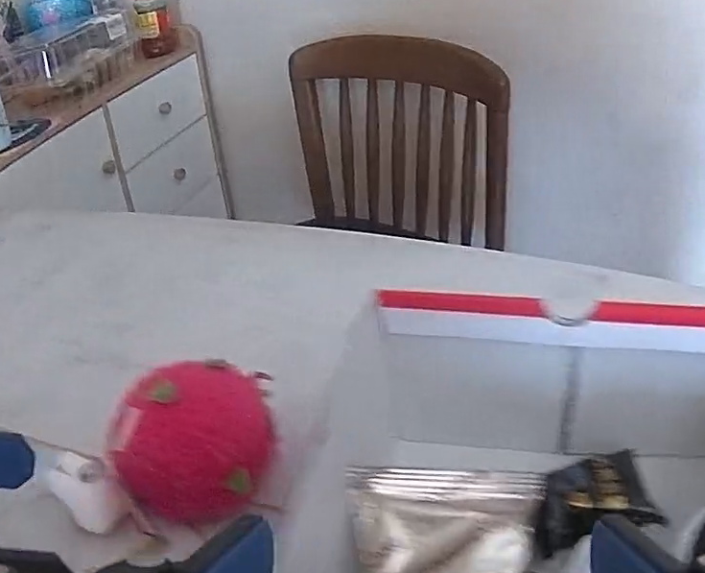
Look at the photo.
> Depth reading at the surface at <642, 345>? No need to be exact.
Around 34 cm.
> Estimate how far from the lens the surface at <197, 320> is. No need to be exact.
The depth is 57 cm.
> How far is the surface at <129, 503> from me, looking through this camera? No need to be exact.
Maybe 38 cm.
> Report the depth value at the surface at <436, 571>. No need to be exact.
I'd say 30 cm.
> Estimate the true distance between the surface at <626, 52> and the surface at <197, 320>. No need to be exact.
Straight line: 87 cm.
